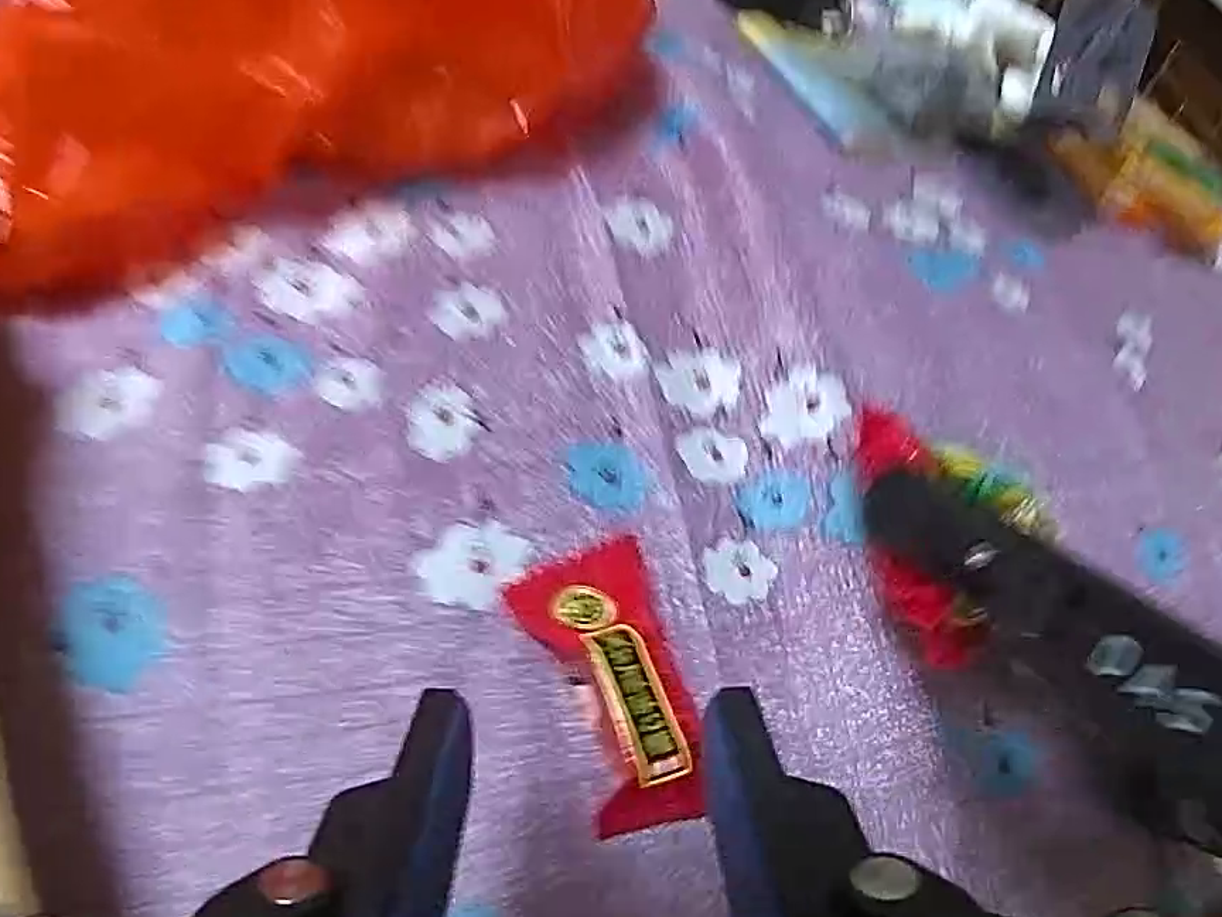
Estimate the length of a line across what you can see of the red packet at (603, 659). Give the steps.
Real span ≈ 6.7 cm
Endpoints: (566, 557), (662, 823)
Apparent span = √((662 − 566)² + (823 − 557)²) = 283 px
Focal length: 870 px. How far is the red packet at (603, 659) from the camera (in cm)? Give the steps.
Depth = focal length × real span ÷ apparent span = 870 × 6.7 ÷ 283 = 20.6 cm
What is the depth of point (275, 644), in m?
0.18
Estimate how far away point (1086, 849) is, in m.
0.20
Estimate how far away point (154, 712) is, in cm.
16.5
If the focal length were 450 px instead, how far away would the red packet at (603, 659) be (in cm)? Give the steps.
Depth = focal length × real span ÷ apparent span = 450 × 6.7 ÷ 283 = 10.7 cm
